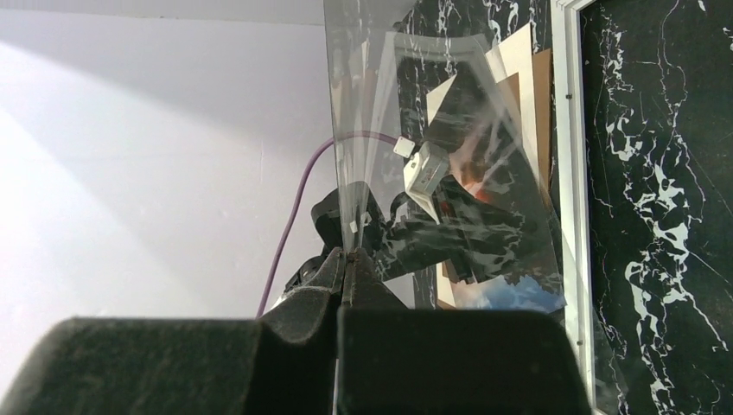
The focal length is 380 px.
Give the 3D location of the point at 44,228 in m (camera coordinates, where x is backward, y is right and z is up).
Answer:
(-0.733, -0.639, -0.034)

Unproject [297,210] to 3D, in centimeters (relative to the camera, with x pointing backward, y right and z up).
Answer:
(-84.6, -15.6, 0.2)

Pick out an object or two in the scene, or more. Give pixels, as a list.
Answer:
- clear pane [371,86]

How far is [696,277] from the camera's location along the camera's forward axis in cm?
28.9

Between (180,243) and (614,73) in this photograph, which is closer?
(614,73)

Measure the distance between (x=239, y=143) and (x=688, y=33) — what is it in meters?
0.756

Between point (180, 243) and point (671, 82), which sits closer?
point (671, 82)

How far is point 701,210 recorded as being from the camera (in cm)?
28.2

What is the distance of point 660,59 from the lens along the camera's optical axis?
303 mm

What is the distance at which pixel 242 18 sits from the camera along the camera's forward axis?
0.826 meters

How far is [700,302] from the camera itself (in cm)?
28.8

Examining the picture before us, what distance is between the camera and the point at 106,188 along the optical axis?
2.496 feet

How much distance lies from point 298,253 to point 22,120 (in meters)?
0.601

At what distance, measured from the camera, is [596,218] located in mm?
375

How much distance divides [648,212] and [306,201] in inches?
25.92

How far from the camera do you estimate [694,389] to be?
29.6 cm

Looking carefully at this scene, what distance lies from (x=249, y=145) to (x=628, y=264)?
0.726 m

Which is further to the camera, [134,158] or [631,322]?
[134,158]
